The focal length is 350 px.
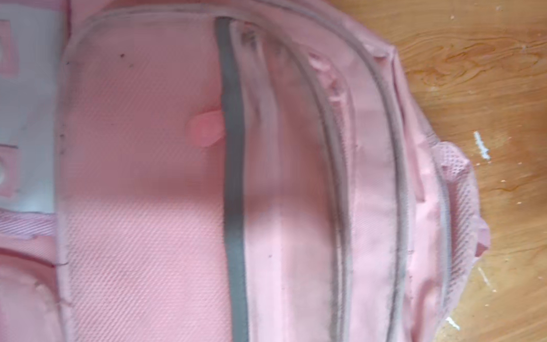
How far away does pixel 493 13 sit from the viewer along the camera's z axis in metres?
0.306

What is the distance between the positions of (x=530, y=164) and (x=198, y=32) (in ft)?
1.018

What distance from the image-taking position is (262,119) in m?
0.175

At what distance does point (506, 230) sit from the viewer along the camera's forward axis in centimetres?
29.4

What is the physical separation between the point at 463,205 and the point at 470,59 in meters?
0.152

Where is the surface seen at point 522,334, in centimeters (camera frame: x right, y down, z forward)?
(24.3, 15.1, 28.8)

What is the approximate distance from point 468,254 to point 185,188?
191 mm

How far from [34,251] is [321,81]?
0.163 meters

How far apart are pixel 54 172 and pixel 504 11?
372mm

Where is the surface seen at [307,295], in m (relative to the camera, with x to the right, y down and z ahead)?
(0.017, 0.057, 0.167)

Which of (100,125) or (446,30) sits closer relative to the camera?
(100,125)

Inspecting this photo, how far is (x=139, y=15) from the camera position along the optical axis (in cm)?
20.4

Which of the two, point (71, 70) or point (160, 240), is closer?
point (160, 240)

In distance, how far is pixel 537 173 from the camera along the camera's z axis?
11.72 inches

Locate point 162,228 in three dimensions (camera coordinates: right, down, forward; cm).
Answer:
(-5.0, 2.6, 18.1)

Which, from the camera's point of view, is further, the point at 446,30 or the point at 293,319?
the point at 446,30

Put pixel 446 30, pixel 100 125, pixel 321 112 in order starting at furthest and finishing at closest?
pixel 446 30 > pixel 100 125 > pixel 321 112

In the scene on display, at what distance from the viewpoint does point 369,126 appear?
172 millimetres

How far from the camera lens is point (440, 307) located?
0.694ft

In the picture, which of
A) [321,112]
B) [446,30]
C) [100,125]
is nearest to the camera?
[321,112]

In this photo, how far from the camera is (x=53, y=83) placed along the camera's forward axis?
0.213 m

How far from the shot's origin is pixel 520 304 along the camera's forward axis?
28.9 centimetres

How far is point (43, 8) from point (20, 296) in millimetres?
141
